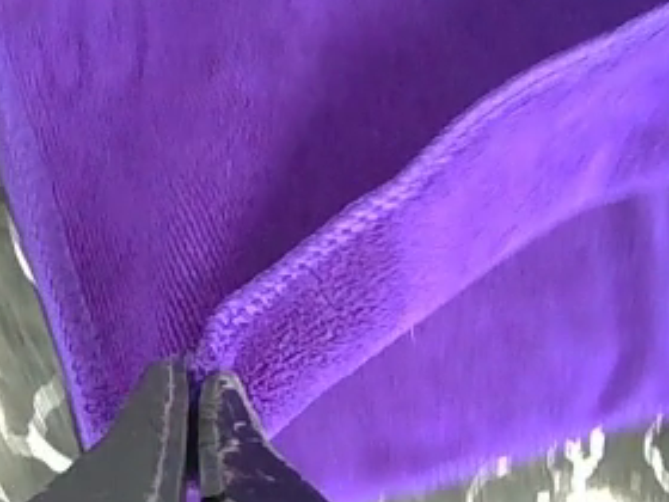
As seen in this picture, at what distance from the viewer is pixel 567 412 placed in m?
0.32

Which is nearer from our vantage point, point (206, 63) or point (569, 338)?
point (206, 63)

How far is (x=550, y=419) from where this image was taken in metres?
0.32

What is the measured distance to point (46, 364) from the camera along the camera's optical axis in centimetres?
25.7

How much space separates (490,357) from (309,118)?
0.10m

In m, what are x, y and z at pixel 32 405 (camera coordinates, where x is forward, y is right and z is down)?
(0.257, -0.087, 0.044)

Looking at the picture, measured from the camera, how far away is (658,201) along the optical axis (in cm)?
31.8

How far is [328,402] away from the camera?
0.29 metres

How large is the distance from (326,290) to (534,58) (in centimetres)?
14.0

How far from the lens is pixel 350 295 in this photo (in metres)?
0.18

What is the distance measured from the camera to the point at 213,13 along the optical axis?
0.828ft

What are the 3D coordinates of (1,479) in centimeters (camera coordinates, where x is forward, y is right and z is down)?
(25.8, -9.6, 6.6)

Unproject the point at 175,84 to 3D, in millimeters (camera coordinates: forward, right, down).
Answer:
(252, -44, -45)

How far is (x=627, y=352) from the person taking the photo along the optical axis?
328 millimetres

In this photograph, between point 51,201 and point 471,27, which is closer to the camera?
point 51,201

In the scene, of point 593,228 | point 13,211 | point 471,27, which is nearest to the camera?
point 13,211

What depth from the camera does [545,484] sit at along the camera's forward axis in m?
0.33

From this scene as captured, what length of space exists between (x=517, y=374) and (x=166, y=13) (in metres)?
0.16

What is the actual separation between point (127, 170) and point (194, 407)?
13.9 cm

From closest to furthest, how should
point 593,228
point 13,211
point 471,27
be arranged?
1. point 13,211
2. point 471,27
3. point 593,228

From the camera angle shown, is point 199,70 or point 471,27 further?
point 471,27

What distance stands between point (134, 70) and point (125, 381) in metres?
0.09

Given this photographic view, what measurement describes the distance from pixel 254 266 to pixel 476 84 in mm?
84
